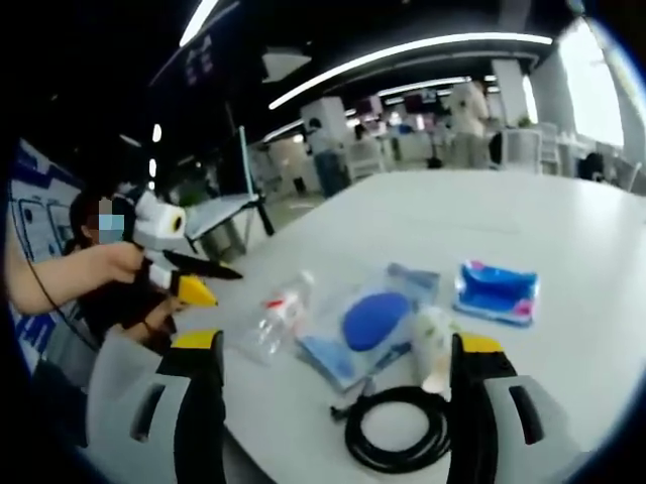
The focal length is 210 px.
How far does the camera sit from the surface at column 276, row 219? 353.3 cm
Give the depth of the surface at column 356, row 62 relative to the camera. 291.2 cm
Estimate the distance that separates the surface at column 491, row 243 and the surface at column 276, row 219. 345.7 cm
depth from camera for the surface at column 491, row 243 35.5 cm
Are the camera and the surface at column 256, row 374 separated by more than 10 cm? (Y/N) Y
